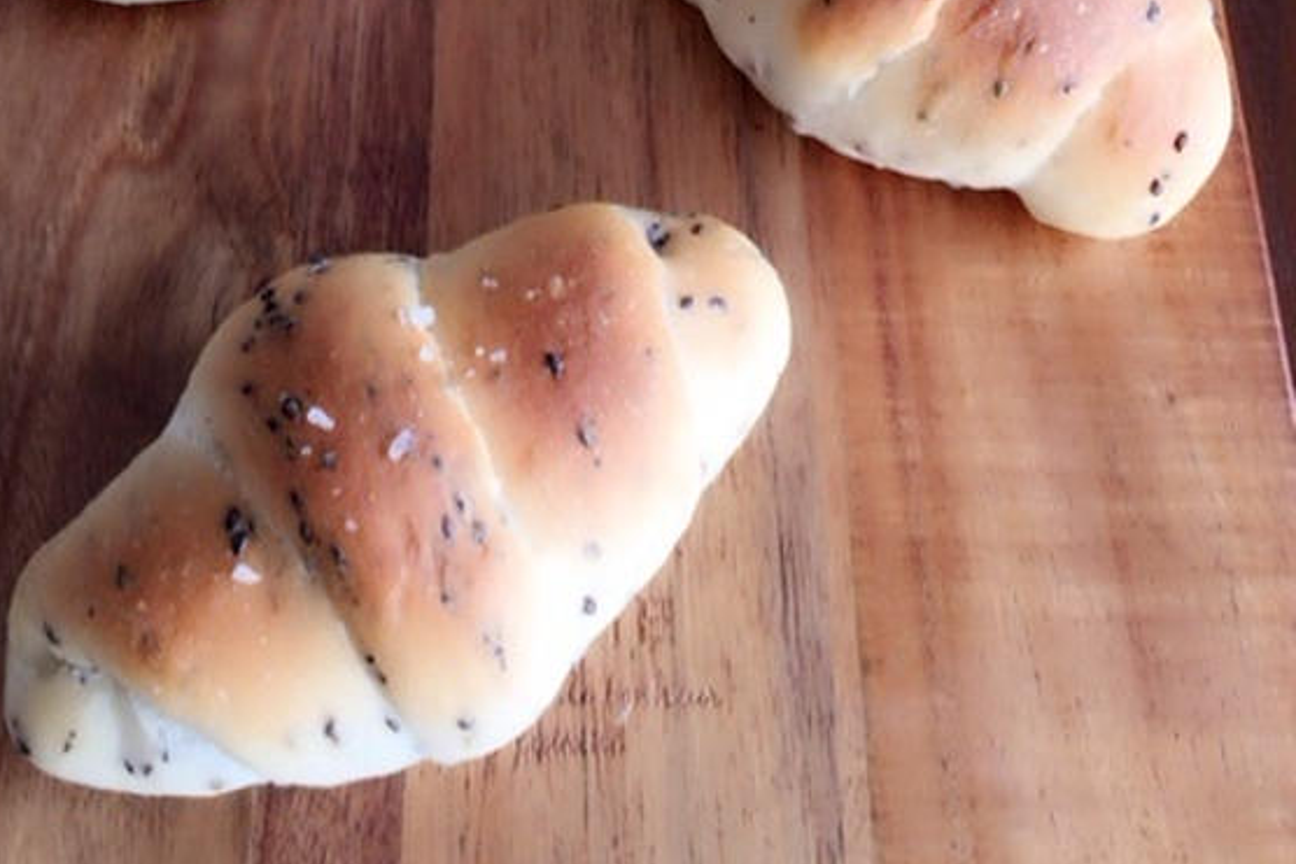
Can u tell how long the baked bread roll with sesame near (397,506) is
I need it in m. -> 0.128 m
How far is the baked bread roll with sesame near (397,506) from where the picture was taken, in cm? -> 37.6 cm
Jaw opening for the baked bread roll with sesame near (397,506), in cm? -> 7.3 cm
